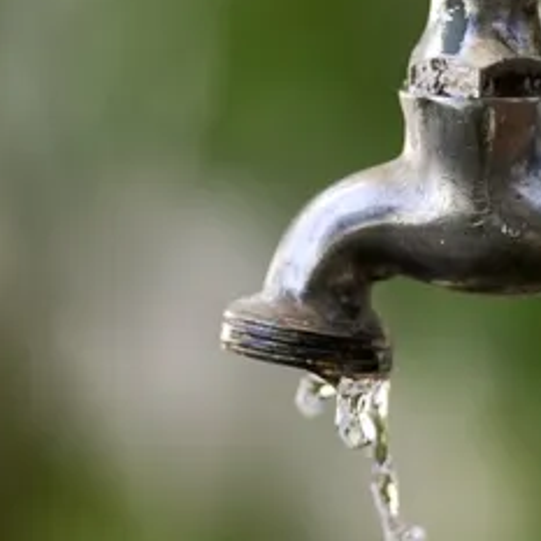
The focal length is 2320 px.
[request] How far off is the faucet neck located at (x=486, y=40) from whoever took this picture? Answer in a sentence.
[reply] The scene depth at the faucet neck located at (x=486, y=40) is 0.353 meters.
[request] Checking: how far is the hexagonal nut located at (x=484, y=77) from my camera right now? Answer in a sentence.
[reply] The image puts the hexagonal nut located at (x=484, y=77) at a depth of 0.352 meters.
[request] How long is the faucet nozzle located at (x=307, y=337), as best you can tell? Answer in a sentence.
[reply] The span of the faucet nozzle located at (x=307, y=337) along its longest direction is 0.027 meters.
